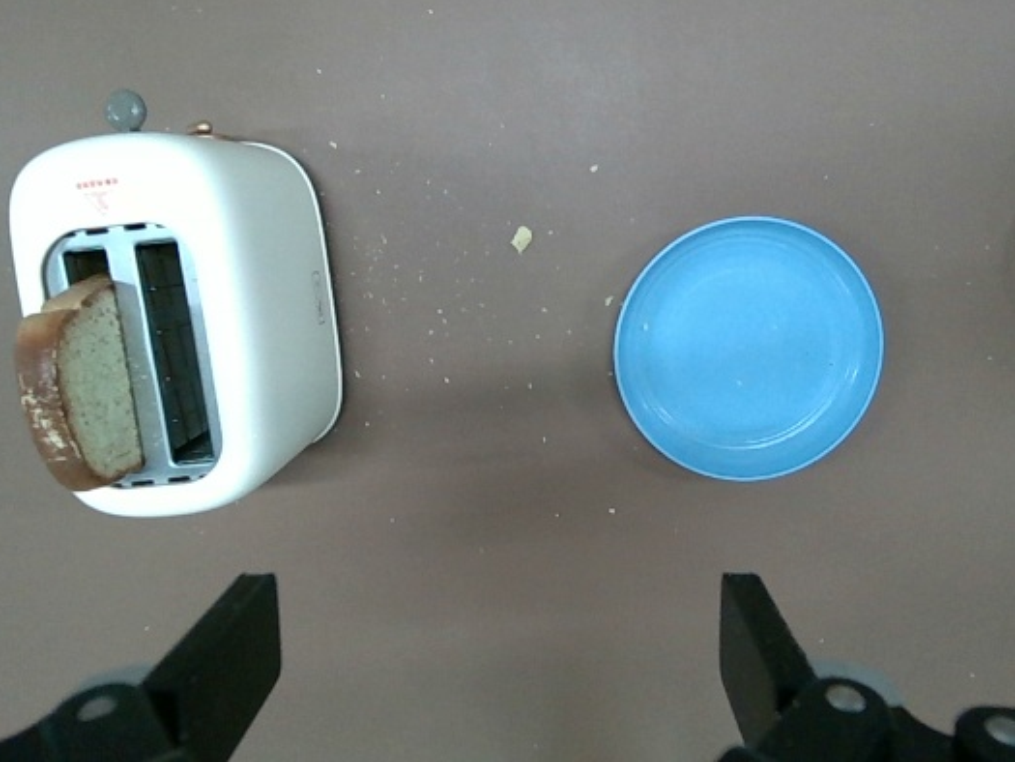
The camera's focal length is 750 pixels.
The distance from the blue plate @ (x=753, y=349) to the white toaster @ (x=213, y=300) is 14.8 in.
From the camera's viewpoint, the closer of the blue plate and the white toaster is the white toaster.
Edge to edge, the blue plate spans 7.9 in.
